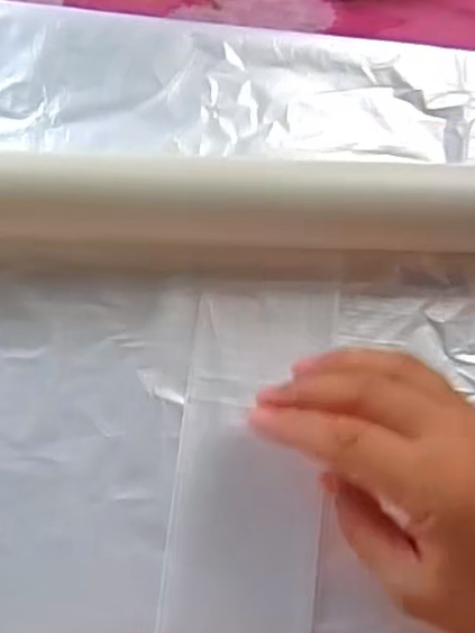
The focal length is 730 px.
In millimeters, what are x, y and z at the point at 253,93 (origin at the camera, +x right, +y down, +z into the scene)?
(6, -109, 364)

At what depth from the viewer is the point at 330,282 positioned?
348mm

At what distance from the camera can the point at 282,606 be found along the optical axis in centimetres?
30.6

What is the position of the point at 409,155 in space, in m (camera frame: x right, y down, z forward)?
(0.081, -0.078, 0.366)

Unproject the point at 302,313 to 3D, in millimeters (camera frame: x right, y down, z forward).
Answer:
(28, -1, 342)

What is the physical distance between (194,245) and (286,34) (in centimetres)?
12.5

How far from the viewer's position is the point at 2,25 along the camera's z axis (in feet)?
1.170

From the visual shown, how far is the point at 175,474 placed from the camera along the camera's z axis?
1.033 feet

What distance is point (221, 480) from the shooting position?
1.036 ft

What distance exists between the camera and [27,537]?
0.296 m

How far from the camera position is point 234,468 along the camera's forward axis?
0.317 m

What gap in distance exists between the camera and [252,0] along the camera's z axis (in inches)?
15.08

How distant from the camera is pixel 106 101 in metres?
0.353
